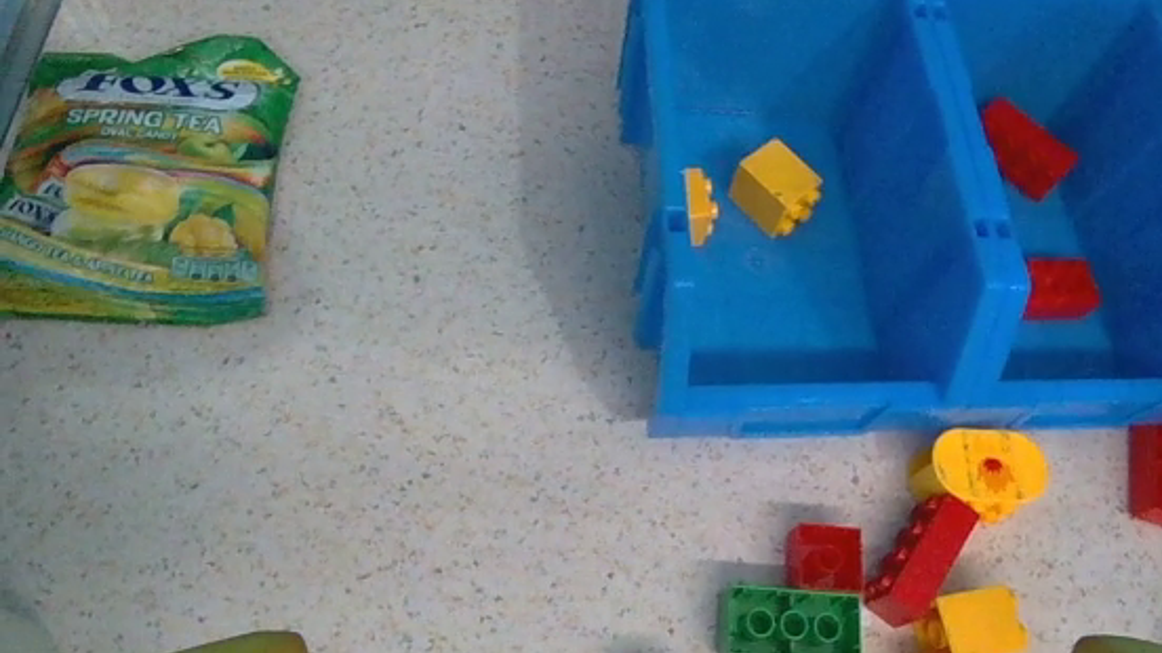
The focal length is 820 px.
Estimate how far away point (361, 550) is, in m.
0.377
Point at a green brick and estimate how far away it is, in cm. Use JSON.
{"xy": [773, 622], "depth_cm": 37.6}
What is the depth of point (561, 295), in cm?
44.8
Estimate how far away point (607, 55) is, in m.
0.524
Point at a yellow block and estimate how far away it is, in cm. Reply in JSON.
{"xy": [773, 188], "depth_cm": 46.0}
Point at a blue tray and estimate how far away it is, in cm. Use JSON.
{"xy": [868, 321], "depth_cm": 47.2}
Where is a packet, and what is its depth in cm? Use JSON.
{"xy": [137, 184], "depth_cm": 40.1}
